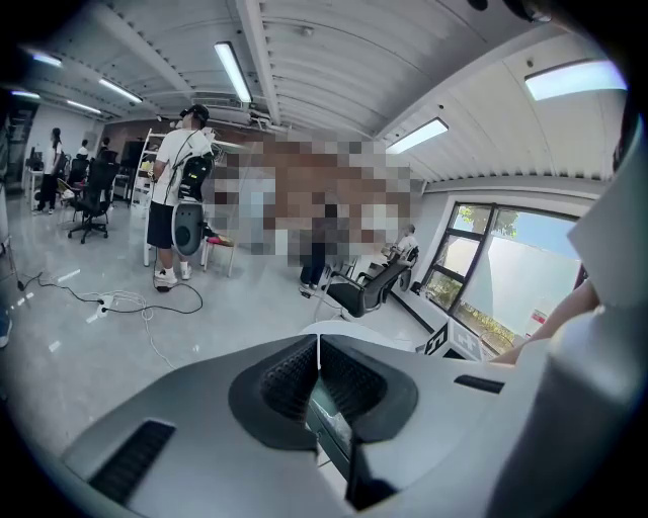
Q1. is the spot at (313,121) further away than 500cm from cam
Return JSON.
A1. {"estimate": false}

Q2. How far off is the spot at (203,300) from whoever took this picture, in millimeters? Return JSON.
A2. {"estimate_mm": 1190}

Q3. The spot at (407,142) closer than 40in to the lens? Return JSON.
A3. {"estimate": false}

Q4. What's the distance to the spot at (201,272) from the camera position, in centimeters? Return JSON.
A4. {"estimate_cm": 156.3}

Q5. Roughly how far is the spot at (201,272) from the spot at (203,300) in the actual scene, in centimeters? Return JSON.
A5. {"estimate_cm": 54.8}

